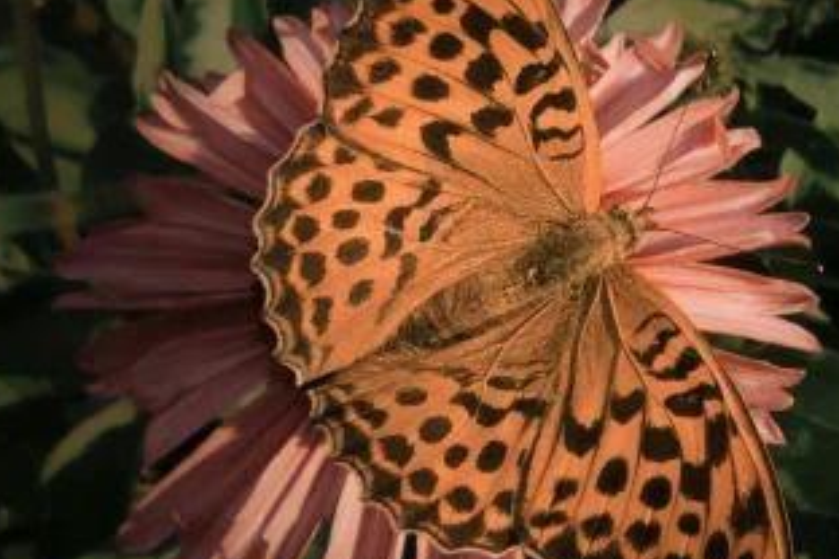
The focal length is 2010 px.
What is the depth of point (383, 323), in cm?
16.7
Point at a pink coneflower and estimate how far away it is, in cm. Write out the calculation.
Pixel: (264, 404)
Opposite edges: (146, 442), (754, 135)
Size in pixels = √((754 − 146)² + (442 − 135)²) = 681 px
Real size ≈ 5.8 cm
Depth = focal length × real size ÷ size in pixels = 2010 × 5.8 ÷ 681 = 17.1 cm
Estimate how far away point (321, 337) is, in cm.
16.1
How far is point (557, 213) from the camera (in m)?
0.177
